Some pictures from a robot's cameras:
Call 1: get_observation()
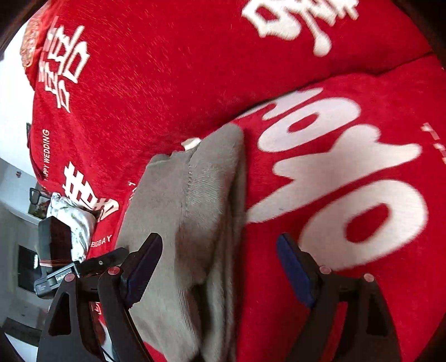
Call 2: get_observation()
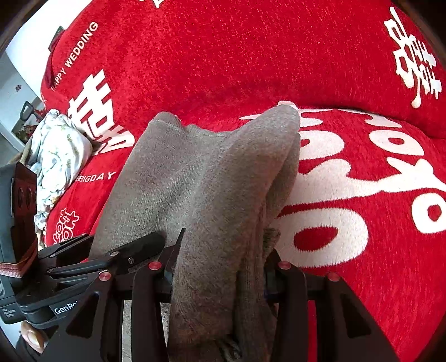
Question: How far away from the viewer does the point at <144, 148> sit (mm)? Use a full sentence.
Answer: The distance between the lens and the point at <144, 148> is 194 mm.

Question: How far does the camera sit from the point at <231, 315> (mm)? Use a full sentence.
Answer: The range from the camera to the point at <231, 315> is 65 mm.

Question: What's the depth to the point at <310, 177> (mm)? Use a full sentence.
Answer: The point at <310, 177> has a depth from the camera of 177 mm.

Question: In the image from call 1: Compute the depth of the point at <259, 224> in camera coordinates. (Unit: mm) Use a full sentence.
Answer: Relative to the camera, the point at <259, 224> sits at a depth of 154 mm.

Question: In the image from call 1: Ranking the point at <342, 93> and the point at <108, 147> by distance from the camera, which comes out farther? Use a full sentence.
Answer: In terms of distance to the camera, between the point at <342, 93> and the point at <108, 147> the larger belongs to the point at <108, 147>.

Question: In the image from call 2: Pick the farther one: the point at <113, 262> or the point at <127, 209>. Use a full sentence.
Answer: Of the two, the point at <113, 262> and the point at <127, 209>, the farther is the point at <127, 209>.

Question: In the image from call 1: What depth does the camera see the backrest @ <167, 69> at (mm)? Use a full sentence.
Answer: Looking through the camera, the backrest @ <167, 69> is about 185 mm away.

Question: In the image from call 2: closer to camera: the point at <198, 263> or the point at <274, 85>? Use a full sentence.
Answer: Of the point at <198, 263> and the point at <274, 85>, the one in front from the camera's view is the point at <198, 263>.

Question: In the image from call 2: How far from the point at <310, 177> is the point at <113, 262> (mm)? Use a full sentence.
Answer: Measured point to point, the point at <113, 262> and the point at <310, 177> are 208 mm apart.

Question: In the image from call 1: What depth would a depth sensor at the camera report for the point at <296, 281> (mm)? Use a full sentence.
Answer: The point at <296, 281> appears at a camera distance of 75 mm.

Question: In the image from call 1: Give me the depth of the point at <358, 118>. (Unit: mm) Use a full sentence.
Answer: Seen from the camera, the point at <358, 118> lies at a depth of 129 mm.

